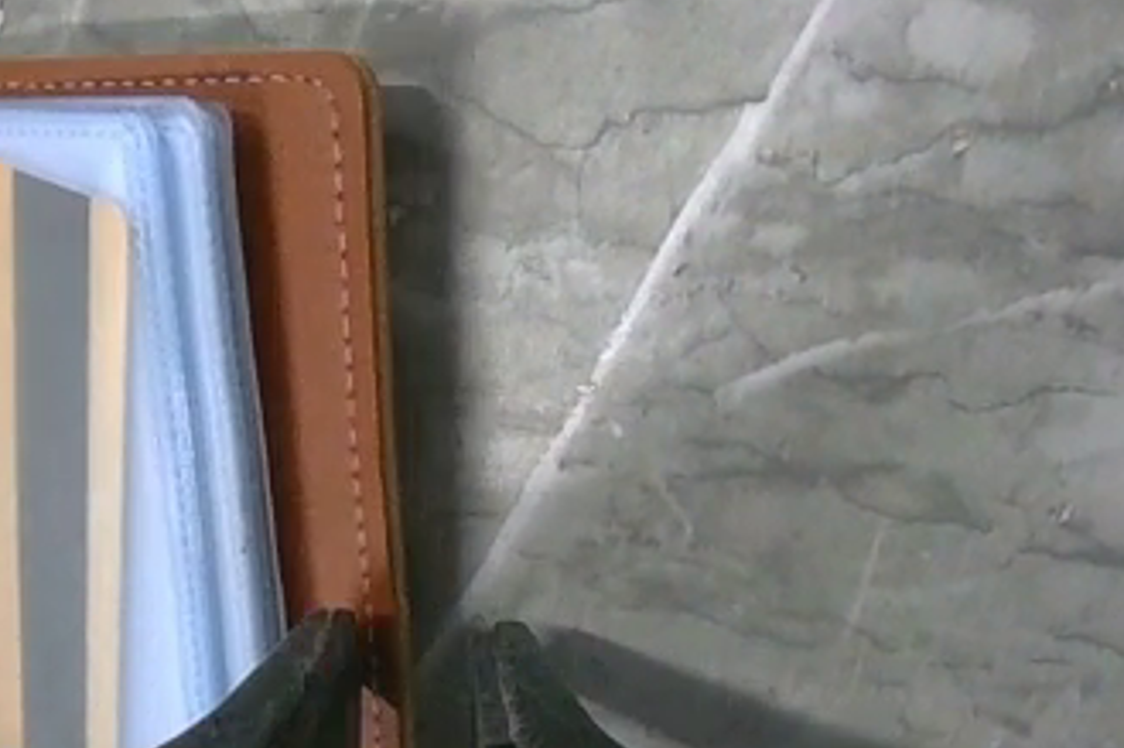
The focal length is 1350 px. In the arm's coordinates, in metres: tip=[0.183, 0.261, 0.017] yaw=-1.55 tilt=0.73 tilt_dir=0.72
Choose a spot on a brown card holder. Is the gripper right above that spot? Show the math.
Brown card holder: pixel (298, 107)
Spot straight below the gripper: (477, 605)
Error right in the image ≈ -0.016 m
Error up in the image ≈ 0.056 m
Image right, in the arm's axes = (cos(yaw), sin(yaw)) = (cos(-1.55), sin(-1.55)) = (0.021, -1.000)
Image up, in the arm's axes = (-sin(yaw), cos(yaw)) = (1.000, 0.021)
Move = error right × image right + error up × image up = -0.016 × (0.021, -1.000) + 0.056 × (1.000, 0.021) = (0.056, 0.017) m
Goal = tip + move = (0.183, 0.261) + (0.056, 0.017) = (0.239, 0.278) m
Length of the move = √(0.056² + 0.017²) = 0.059 m
Lined up (within 0.02 m)? 0.059 ≥ 0.02, so no
